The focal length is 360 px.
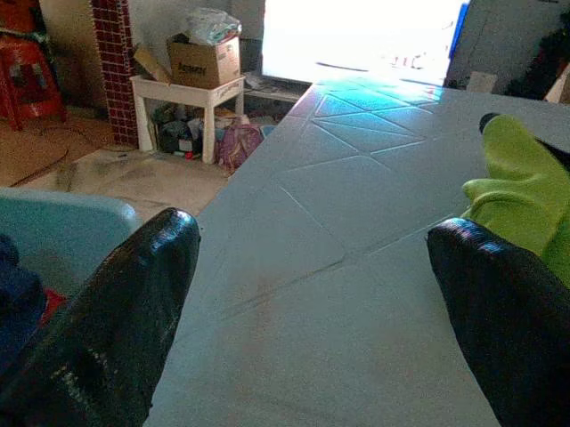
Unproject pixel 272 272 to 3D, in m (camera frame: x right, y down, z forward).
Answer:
(-0.007, 0.034, 0.198)

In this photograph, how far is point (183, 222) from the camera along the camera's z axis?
0.320 ft

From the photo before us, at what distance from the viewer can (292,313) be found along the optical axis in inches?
6.97

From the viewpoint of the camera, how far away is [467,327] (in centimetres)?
8.2

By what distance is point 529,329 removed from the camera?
64 millimetres

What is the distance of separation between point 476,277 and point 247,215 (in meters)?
0.17

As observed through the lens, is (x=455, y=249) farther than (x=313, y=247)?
No

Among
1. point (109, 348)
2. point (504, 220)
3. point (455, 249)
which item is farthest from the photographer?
point (504, 220)

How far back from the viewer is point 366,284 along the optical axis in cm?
19.7

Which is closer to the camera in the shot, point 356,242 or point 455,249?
point 455,249

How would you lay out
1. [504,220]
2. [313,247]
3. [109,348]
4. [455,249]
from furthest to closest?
1. [313,247]
2. [504,220]
3. [455,249]
4. [109,348]

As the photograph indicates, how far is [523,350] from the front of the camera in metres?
0.07

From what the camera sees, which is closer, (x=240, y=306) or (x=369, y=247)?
(x=240, y=306)

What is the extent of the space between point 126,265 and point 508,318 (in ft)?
0.24

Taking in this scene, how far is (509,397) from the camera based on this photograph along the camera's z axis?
6.9cm

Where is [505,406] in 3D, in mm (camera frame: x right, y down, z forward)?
(43, 39, 71)

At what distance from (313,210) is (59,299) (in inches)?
11.51

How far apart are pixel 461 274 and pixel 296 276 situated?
4.77 inches

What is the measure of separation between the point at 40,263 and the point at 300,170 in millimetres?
316

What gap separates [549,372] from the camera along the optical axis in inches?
2.39

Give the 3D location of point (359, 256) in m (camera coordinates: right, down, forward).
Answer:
(0.044, 0.027, 0.217)

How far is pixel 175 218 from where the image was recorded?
9.8cm
